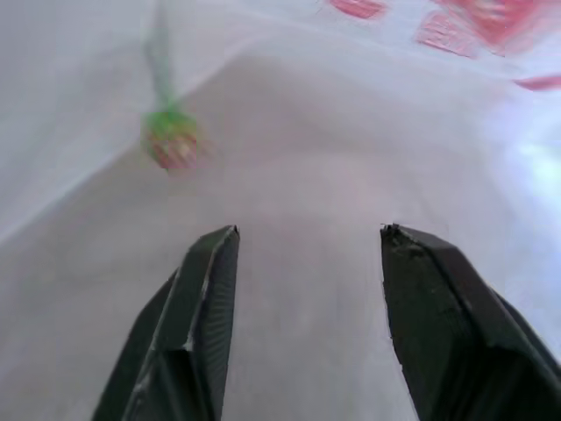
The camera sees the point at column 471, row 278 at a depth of 68 millimetres.
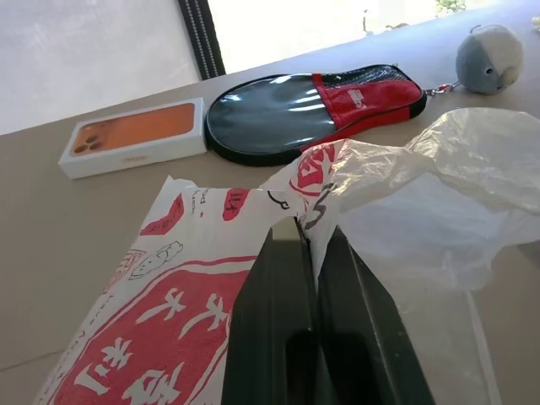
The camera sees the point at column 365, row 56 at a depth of 503 millimetres.
